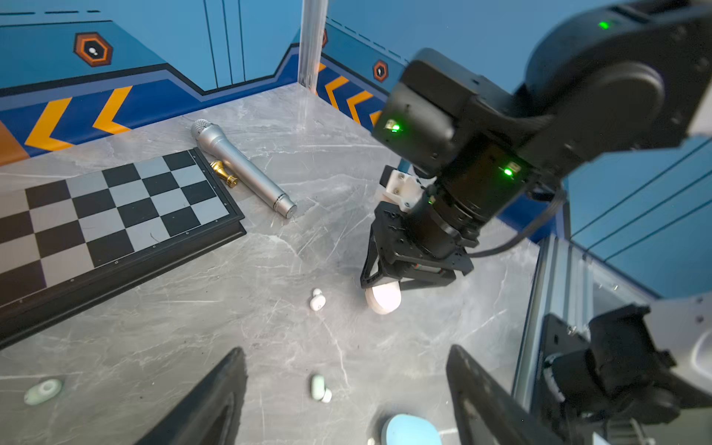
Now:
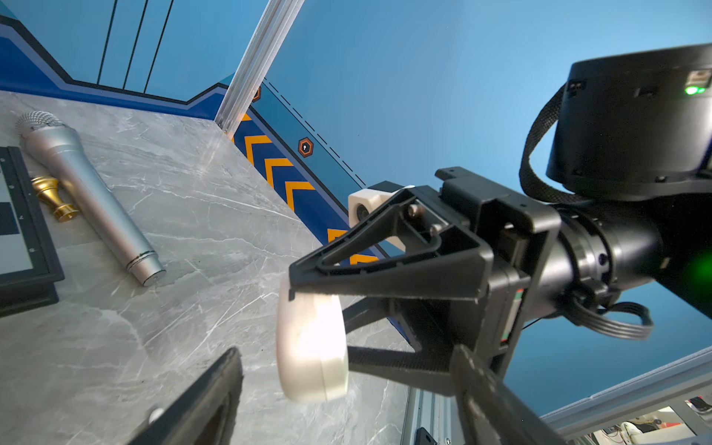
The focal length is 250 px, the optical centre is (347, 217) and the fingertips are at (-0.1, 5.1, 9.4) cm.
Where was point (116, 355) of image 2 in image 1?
[284, 260]
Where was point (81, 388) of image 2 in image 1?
[273, 278]
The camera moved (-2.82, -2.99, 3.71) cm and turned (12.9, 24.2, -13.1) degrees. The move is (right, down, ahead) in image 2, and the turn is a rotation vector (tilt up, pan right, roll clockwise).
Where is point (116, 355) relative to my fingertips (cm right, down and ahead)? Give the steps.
Same point in image 1: (284, 260)
Lens distortion: small, but non-square pixels can throw off triangulation
Depth by eye: about 23.5 cm
Right of the camera: about -21.7 cm
Down from the camera: about 12.1 cm
Offset = (right, down, depth) - fingertips = (-21.7, 12.1, 23.5) - (-0.1, 5.1, 9.4) = (-21.6, 7.0, 14.1) cm
Between the fingers? no
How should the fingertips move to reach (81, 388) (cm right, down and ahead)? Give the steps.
Same point in image 1: (273, 278)
Lens distortion: small
Corrected for the turn = (273, 278) rotated by (-12.9, -24.2, 13.1) degrees = (90, 330)
Parallax in y = 330 - 388 = -58 px
Pixels from centre = 330 - 217 = 113 px
Depth = (focal length * move down - pixels from centre * move ahead) / parallax = (250 * (-2.99) - 113 * 3.71) / (-58) = (-747.5 - 419.23) / (-58) = -1166.73 / (-58) = 20.1 cm
Right of the camera: about -21.4 cm
Down from the camera: about 12.9 cm
Offset = (right, down, depth) - fingertips = (-21.4, 12.9, 20.1) - (-0.1, 5.1, 9.4) = (-21.3, 7.8, 10.7) cm
Between the fingers? no
